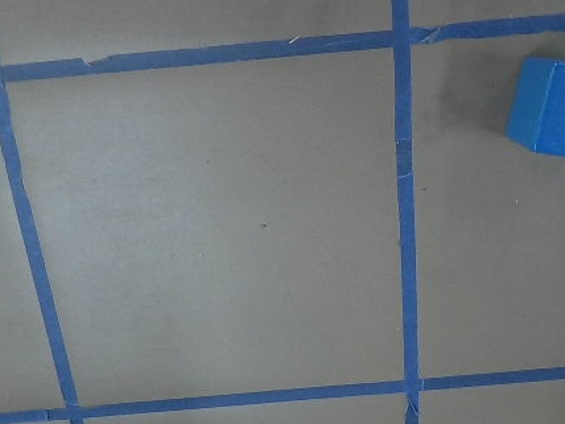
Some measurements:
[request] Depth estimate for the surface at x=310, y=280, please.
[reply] 41.1 cm
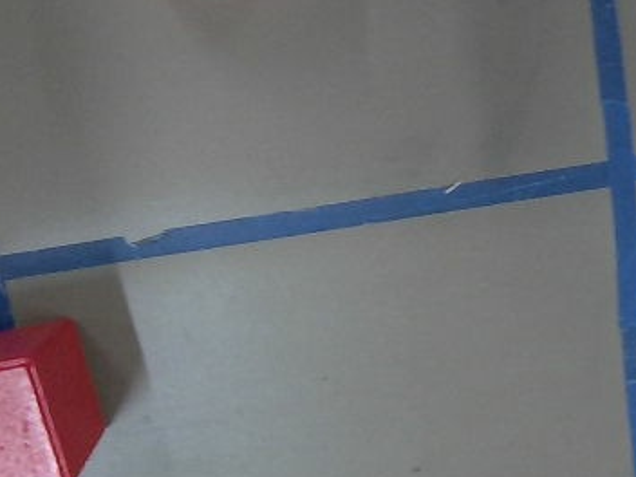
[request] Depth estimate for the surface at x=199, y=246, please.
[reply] 32.3 cm
